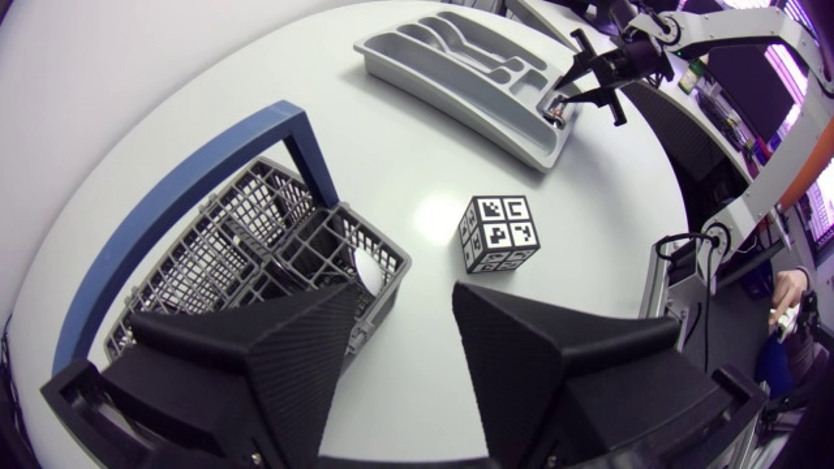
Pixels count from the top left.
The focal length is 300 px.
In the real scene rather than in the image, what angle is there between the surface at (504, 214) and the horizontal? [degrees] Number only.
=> 0
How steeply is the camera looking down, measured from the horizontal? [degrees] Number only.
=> 63
